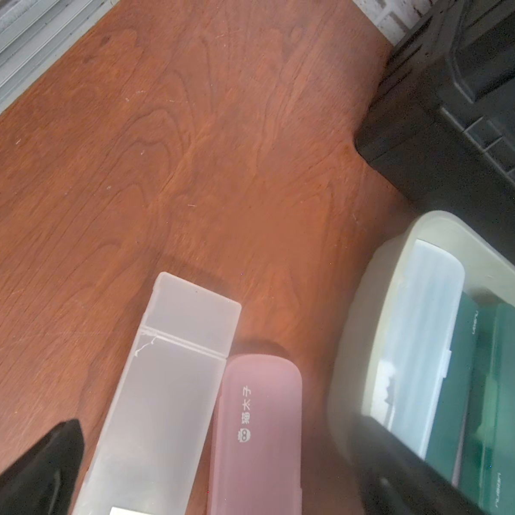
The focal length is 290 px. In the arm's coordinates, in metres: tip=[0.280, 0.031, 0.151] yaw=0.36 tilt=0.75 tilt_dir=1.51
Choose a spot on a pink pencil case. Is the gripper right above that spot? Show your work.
Pink pencil case: at (257, 417)
Spot straight below the gripper: (158, 375)
Offset right in the picture ~ 0.082 m
Offset up in the picture ~ -0.035 m
Picture right, in the arm's axes = (cos(yaw), sin(yaw)) = (cos(0.36), sin(0.36)) = (0.936, 0.352)
Picture up, in the arm's axes = (-sin(yaw), cos(yaw)) = (-0.352, 0.936)
Move = offset right * picture right + offset up * picture up = 0.082 * (0.936, 0.352) + (-0.035) * (-0.352, 0.936) = (0.089, -0.004) m
Goal = tip + move = (0.280, 0.031) + (0.089, -0.004) = (0.369, 0.027) m
Length of the move = sqrt(0.089**2 + (-0.004)**2) = 0.089 m
Lined up (within 0.02 m)? 0.089 >= 0.02, so no
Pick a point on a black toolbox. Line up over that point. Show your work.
Black toolbox: at (497, 129)
Spot straight below the gripper: (158, 375)
Offset right in the picture ~ 0.265 m
Offset up in the picture ~ 0.184 m
Picture right, in the arm's axes = (cos(yaw), sin(yaw)) = (cos(0.36), sin(0.36)) = (0.936, 0.352)
Picture up, in the arm's axes = (-sin(yaw), cos(yaw)) = (-0.352, 0.936)
Move = offset right * picture right + offset up * picture up = 0.265 * (0.936, 0.352) + 0.184 * (-0.352, 0.936) = (0.183, 0.266) m
Goal = tip + move = (0.280, 0.031) + (0.183, 0.266) = (0.463, 0.297) m
Length of the move = sqrt(0.183**2 + 0.266**2) = 0.323 m
Lined up before moving (within 0.02 m)? 0.323 >= 0.02, so no
